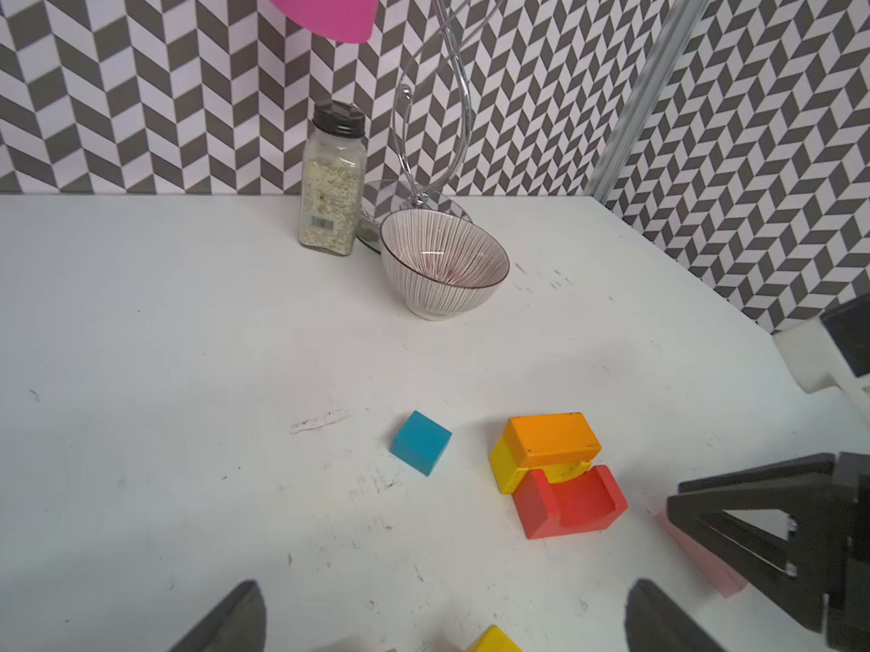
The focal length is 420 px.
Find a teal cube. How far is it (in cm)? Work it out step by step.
Pixel: (420, 442)
Endpoints: (406, 463), (433, 421)
Size in pixels = √((433 - 406)² + (463 - 421)²) = 50 px
Actual size ≈ 3.1 cm
Depth = focal length · actual size / size in pixels = 420 · 3.1 / 50 = 26.0 cm
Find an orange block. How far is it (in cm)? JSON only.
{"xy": [550, 439], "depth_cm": 27.0}
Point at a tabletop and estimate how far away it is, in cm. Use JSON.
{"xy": [44, 404], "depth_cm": 23.8}
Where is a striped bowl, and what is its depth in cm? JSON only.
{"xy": [434, 285], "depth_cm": 32.8}
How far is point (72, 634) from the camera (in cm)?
17.6
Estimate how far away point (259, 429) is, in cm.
26.5
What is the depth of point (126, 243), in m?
0.346
